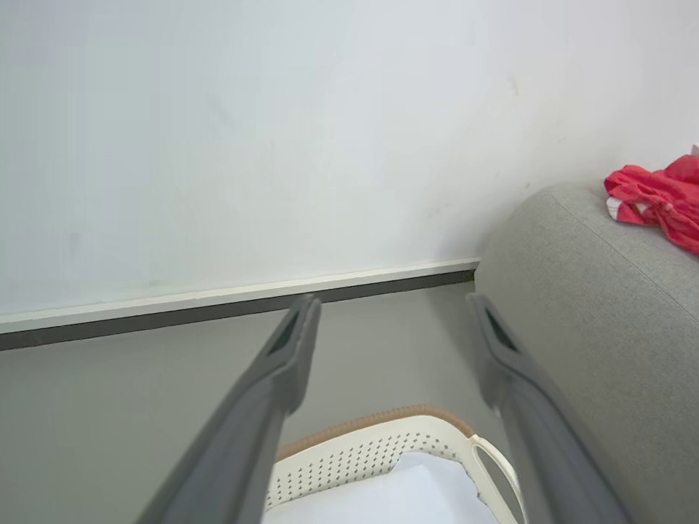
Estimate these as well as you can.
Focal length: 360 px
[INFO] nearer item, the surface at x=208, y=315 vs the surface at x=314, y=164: The surface at x=314, y=164.
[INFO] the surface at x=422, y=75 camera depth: 19.8 inches.
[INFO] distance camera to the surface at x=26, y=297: 21.5 inches.
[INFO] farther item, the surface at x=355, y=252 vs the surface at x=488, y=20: The surface at x=355, y=252.
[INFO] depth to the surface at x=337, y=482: 18.0 inches.
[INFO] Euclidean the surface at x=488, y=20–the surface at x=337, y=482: 25.8 inches.
